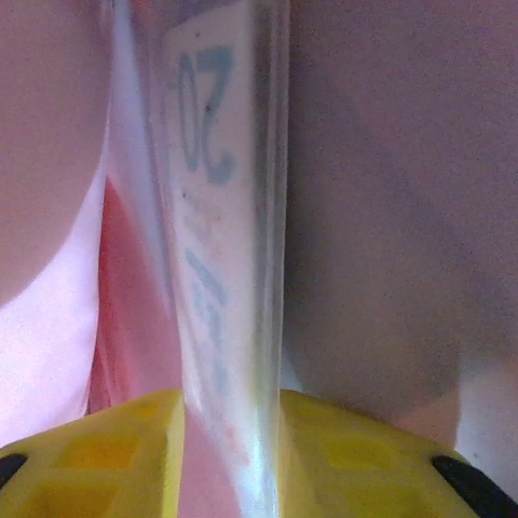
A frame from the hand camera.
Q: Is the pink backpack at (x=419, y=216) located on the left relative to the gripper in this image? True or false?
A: false
